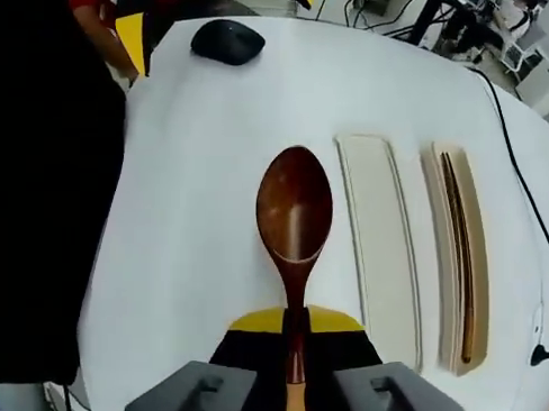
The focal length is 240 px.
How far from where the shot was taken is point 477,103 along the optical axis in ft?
0.855

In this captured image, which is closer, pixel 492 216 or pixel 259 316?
pixel 259 316

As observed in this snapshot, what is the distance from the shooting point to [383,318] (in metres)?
0.166

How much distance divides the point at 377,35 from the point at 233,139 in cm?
30.8

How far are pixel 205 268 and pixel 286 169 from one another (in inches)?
4.08

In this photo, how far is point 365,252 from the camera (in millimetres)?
183

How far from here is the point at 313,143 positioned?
0.701 ft

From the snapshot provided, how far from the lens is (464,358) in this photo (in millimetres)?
142

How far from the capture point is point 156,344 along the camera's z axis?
0.503 feet

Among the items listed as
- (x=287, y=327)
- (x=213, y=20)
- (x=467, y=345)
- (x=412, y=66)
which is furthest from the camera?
(x=412, y=66)

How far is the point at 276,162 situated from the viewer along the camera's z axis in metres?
0.128

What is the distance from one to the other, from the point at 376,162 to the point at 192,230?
0.176m

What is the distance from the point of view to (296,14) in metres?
1.478

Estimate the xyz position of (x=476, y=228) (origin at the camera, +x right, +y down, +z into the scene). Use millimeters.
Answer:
(201, 24, 174)

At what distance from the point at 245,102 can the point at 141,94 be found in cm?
13.3

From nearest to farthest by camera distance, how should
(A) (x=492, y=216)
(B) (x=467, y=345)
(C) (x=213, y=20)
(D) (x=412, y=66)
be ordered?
(B) (x=467, y=345) → (A) (x=492, y=216) → (C) (x=213, y=20) → (D) (x=412, y=66)

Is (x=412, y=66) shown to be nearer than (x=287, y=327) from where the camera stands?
No

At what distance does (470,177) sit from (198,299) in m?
0.282

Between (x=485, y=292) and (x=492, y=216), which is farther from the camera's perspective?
(x=492, y=216)

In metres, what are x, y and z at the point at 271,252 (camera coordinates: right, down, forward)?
(-0.002, 0.025, 0.125)

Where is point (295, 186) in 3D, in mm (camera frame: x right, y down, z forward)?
(11, -10, 128)

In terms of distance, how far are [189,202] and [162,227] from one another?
0.104 ft

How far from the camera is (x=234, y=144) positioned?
0.210m
